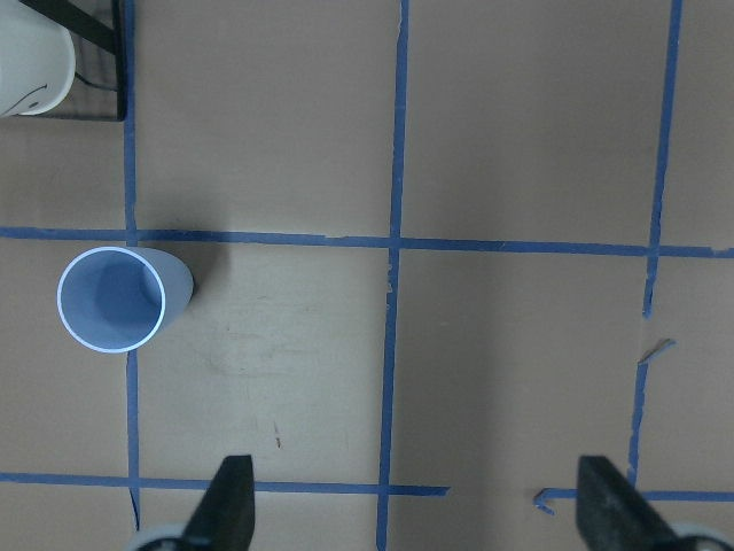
<question>To line the hand up with the cup located at [118, 293], how far left or right, and how far up or down in mm? Answer in a sentence.</question>
<answer>For a straight-on approach to the cup located at [118, 293], shift the end effector 233 millimeters to the left and 10 millimeters up.</answer>
<question>gripper pushed 100 millimeters where it points... still short of the cup located at [118, 293]? Return a boolean.</question>
<answer>True</answer>
